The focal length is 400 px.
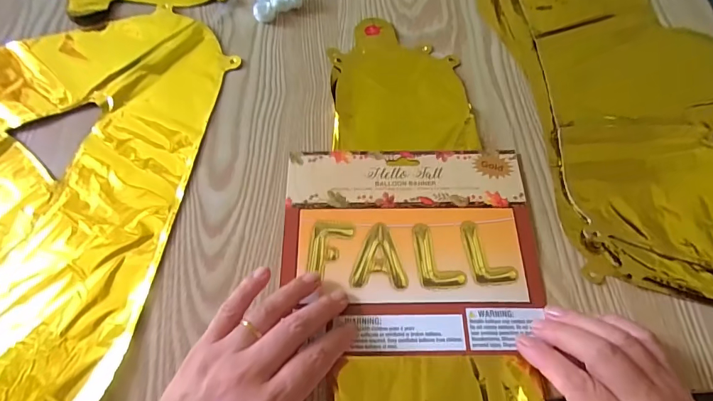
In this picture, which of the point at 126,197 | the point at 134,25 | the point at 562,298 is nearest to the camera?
the point at 562,298

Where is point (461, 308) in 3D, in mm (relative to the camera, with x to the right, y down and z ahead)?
(74, 76, 283)

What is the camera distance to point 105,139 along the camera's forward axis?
1.134ft

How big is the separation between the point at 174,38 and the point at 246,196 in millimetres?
201

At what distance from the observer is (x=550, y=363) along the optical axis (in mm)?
247

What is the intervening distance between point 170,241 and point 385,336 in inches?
7.04

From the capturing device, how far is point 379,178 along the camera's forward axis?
0.331 m

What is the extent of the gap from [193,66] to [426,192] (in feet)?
0.838

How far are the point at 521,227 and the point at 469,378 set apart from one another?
12.1 cm

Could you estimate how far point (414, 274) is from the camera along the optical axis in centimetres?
29.5

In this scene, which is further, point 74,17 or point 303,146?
point 74,17

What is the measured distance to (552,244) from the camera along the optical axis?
1.015 ft

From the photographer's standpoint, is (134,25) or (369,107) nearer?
(369,107)

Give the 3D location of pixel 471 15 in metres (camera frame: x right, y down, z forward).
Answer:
(0.123, -0.196, 0.427)

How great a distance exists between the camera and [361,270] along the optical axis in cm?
29.7

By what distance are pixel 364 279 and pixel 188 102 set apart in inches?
8.97

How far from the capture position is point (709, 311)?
28.6 cm

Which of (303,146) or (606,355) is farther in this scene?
(303,146)

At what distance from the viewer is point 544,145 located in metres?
0.350

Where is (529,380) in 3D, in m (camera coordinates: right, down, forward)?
(0.112, 0.117, 0.261)

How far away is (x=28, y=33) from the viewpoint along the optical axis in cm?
41.5

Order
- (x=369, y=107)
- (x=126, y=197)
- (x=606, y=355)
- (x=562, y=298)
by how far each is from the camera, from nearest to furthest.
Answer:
(x=606, y=355)
(x=562, y=298)
(x=126, y=197)
(x=369, y=107)

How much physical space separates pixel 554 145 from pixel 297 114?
0.753ft
